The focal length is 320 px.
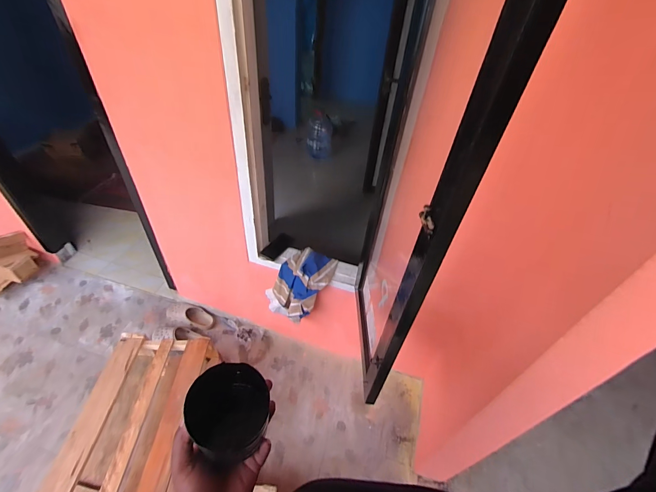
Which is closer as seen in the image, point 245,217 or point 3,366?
point 245,217

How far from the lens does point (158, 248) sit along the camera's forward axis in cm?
152.7

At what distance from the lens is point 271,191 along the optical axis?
212.2 centimetres

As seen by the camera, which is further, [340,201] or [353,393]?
[340,201]

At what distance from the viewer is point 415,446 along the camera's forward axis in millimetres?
1343

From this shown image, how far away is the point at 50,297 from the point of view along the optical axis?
5.978ft

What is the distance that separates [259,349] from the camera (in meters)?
1.657

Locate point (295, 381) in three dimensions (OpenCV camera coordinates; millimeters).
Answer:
(-155, 655, 1536)

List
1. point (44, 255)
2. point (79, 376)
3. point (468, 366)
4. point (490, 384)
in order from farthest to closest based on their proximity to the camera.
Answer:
point (44, 255)
point (79, 376)
point (468, 366)
point (490, 384)

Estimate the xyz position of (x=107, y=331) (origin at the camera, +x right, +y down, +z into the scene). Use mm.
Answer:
(-1155, 449, 1671)

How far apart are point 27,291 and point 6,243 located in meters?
0.284

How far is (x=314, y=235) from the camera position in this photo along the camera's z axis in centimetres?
200.9

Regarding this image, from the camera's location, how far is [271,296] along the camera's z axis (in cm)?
141.4

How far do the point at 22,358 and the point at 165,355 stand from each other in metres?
0.940

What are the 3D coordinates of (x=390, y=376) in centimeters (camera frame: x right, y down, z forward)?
(31.1, 64.7, 158.1)

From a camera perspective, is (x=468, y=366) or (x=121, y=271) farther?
(x=121, y=271)

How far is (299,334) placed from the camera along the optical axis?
169.3 centimetres

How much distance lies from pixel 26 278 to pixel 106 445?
124.0cm

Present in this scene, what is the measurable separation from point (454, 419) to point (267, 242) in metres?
0.981

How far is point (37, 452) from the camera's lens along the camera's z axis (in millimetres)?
1281

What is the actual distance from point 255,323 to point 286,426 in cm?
53.2

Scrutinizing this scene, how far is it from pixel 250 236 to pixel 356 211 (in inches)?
34.08

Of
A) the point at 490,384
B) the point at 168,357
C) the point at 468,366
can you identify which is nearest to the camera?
the point at 490,384
